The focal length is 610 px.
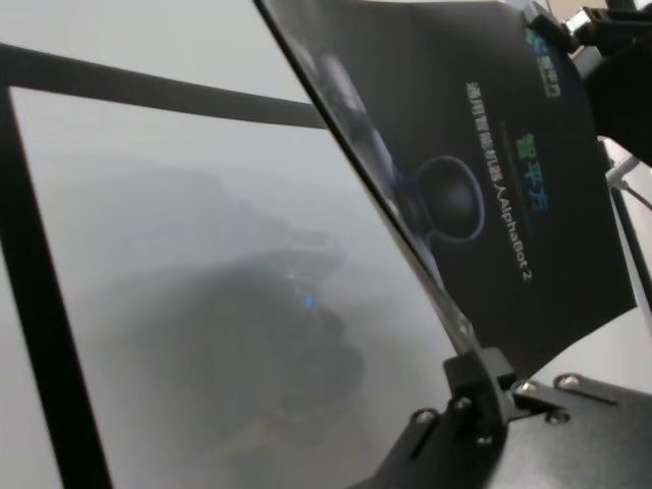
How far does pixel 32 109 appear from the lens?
0.215m

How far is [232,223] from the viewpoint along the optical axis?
280mm

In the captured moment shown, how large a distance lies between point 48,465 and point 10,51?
5.49 inches

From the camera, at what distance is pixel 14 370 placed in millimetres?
183

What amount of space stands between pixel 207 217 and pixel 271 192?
51 millimetres

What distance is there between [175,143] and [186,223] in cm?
3.7

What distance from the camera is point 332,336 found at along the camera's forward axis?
31.6 cm

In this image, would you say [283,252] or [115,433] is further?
[283,252]

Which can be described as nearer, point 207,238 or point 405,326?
point 207,238

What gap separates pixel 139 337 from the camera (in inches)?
8.74

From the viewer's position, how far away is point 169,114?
0.877 feet

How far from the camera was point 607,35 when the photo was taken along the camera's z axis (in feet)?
1.163

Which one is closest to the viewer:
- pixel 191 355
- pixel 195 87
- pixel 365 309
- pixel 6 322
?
pixel 6 322

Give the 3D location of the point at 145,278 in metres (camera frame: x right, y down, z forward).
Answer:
(-0.071, 0.009, 0.232)

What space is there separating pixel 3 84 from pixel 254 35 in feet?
0.504

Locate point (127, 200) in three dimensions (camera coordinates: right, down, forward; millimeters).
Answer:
(-79, -21, 236)

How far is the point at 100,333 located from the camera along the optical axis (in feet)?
0.690

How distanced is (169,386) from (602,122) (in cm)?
31.5

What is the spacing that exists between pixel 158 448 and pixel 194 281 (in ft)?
0.220

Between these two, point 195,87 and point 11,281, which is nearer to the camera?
point 11,281

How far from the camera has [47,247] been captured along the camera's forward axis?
204mm

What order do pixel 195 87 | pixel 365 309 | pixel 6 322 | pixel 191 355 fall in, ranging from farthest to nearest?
pixel 365 309, pixel 195 87, pixel 191 355, pixel 6 322

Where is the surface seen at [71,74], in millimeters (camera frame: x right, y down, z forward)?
(-98, -68, 232)
